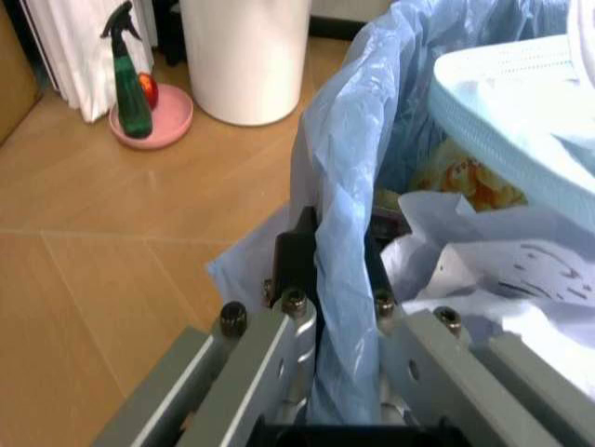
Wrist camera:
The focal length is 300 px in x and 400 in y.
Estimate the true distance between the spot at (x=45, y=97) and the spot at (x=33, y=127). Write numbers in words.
four inches
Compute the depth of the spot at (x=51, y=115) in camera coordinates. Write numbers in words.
thirty-one inches
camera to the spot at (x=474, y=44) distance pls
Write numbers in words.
six inches
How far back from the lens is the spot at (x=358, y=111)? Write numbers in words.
four inches
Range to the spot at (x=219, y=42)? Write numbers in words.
twenty-eight inches
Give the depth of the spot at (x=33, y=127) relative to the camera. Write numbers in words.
thirty inches
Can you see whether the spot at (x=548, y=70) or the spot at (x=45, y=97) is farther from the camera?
the spot at (x=45, y=97)
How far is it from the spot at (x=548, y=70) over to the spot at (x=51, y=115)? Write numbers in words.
forty inches
